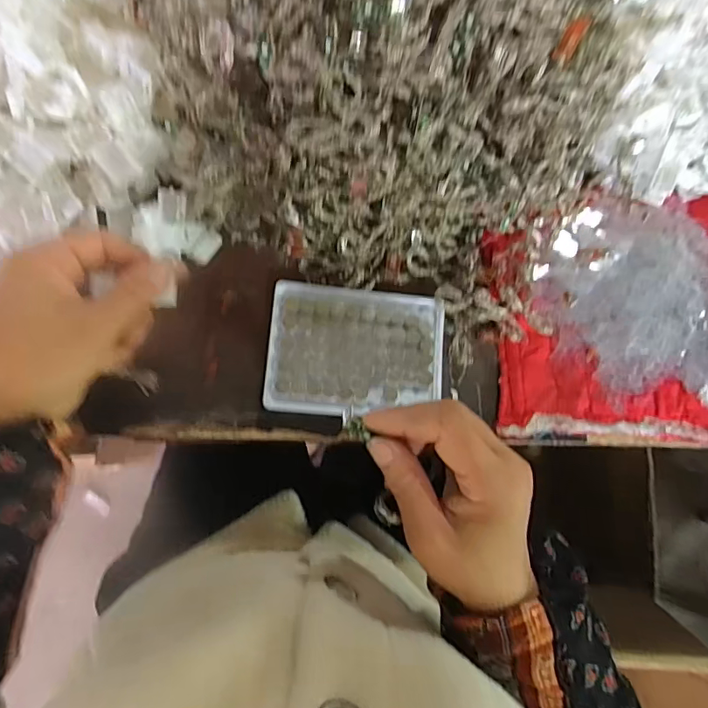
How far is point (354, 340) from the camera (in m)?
0.37
